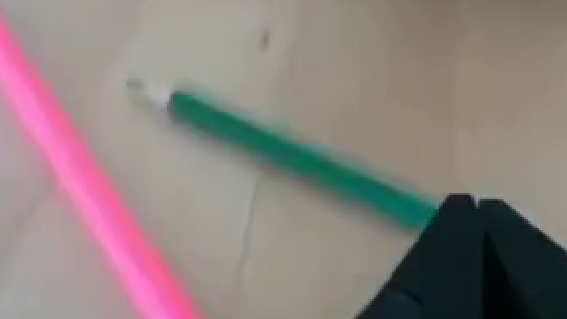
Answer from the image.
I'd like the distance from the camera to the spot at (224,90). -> 17.8 cm.
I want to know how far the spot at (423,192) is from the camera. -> 15.8 cm.
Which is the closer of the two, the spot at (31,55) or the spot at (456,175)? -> The spot at (456,175).
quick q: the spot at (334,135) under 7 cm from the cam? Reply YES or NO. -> NO.
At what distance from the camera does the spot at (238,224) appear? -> 15.6 cm.
